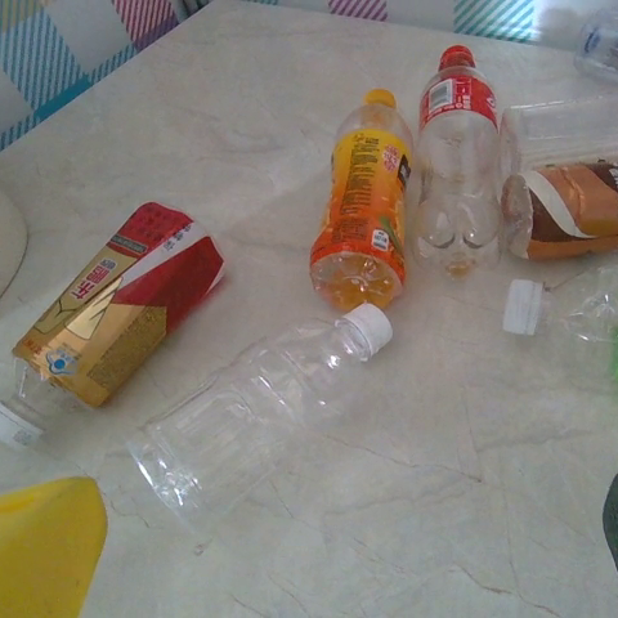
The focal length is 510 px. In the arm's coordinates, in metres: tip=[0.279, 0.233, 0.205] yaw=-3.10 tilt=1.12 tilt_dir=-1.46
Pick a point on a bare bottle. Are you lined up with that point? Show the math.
Bare bottle: at (256, 412)
Where the gripper would land if lowered vertically: below the picture
Offset right in the picture ≈ -0.070 m
Offset up in the picture ≈ 0.090 m
Picture right, in the arm's axes = (cos(yaw), sin(yaw)) = (cos(-3.10), sin(-3.10)) = (-0.999, -0.042)
Picture up, in the arm's axes = (-sin(yaw), cos(yaw)) = (0.042, -0.999)
Move = offset right × picture right + offset up × picture up = -0.070 × (-0.999, -0.042) + 0.090 × (0.042, -0.999) = (0.074, -0.087) m
Target = tip + move = (0.279, 0.233) + (0.074, -0.087) = (0.353, 0.146) m
Distance to move = √(0.074² + (-0.087)²) = 0.114 m
Lined up (within 0.02 m)? 0.114 ≥ 0.02, so no
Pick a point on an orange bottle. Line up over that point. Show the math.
Orange bottle: at (359, 213)
Where the gripper would land if lowered vertically: below the picture
Offset right in the picture ≈ -0.013 m
Offset up in the picture ≈ 0.221 m
Picture right, in the arm's axes = (cos(yaw), sin(yaw)) = (cos(-3.10), sin(-3.10)) = (-0.999, -0.042)
Picture up, in the arm's axes = (-sin(yaw), cos(yaw)) = (0.042, -0.999)
Move = offset right × picture right + offset up × picture up = -0.013 × (-0.999, -0.042) + 0.221 × (0.042, -0.999) = (0.022, -0.220) m
Target = tip + move = (0.279, 0.233) + (0.022, -0.220) = (0.301, 0.013) m
Distance to move = √(0.022² + (-0.220)²) = 0.221 m
Lined up before moving (within 0.02 m)? 0.221 ≥ 0.02, so no
